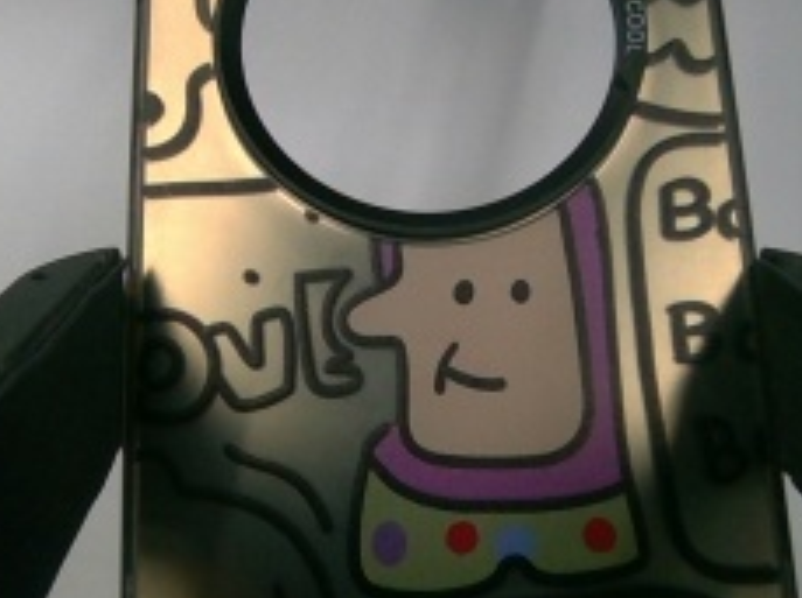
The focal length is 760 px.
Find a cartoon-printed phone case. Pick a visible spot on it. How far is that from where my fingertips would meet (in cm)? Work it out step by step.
Where the fingertips would meet: at (419, 295), depth ≈ 11.4 cm
Cartoon-printed phone case: at (453, 473), depth ≈ 8.3 cm
Forward = object depth - fingertip depth = 8.3 - 11.4 = -3.1 cm
Right of the fingertips ≈ 0.1 cm
Down from the fingertips ≈ 1.7 cm
Straight-line distance = √(forward² + right² + down²) = √((-3.1)² + 0.1² + 1.7²) = 3.5 cm
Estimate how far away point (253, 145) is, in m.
0.09
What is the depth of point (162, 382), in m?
0.09
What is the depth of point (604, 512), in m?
0.08
